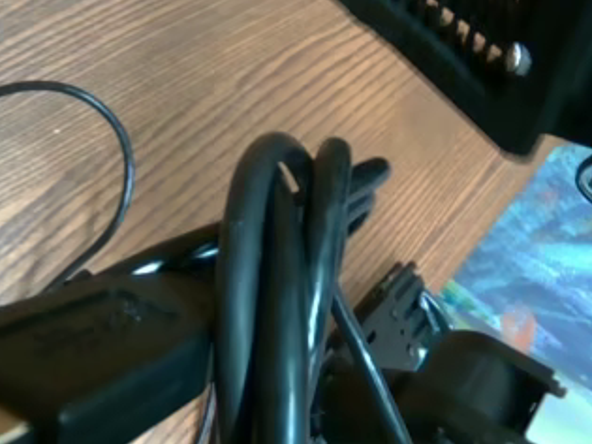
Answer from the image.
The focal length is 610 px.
<question>Guess how far point <532, 347> is from the lens.</question>
<answer>106.5cm</answer>
<question>Determine whether point <523, 44> or point <237, 57> is closer to the camera.</question>
<answer>point <523, 44></answer>
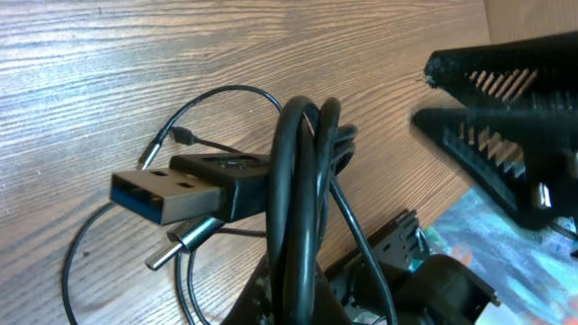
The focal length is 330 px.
<question>Guess how far point <78, 253> is from the lens.</question>
<answer>27.4cm</answer>
<question>Determine whether point <81, 22> or point <405, 261> is closer to the camera.</question>
<answer>point <81, 22></answer>
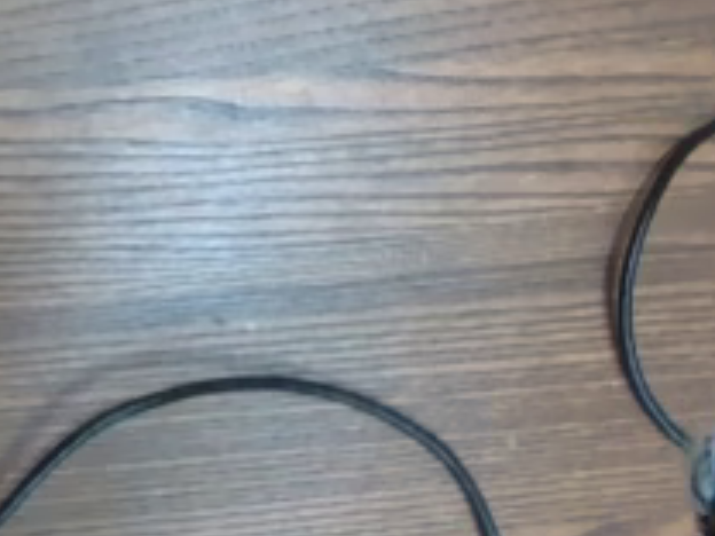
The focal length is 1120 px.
<question>Guess how far point <641, 245> is from the lens.</question>
<answer>41.6cm</answer>
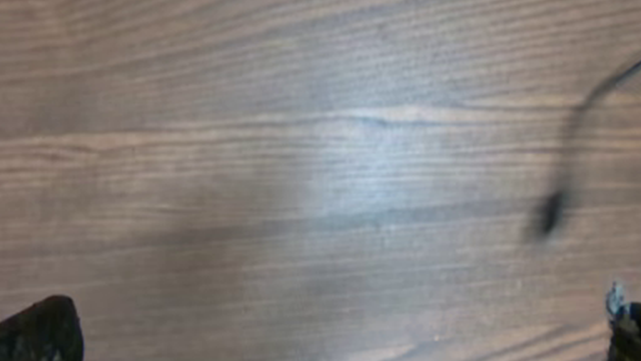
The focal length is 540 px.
<question>Guess how far point <474, 291> is from the lens.</question>
<answer>37.8cm</answer>
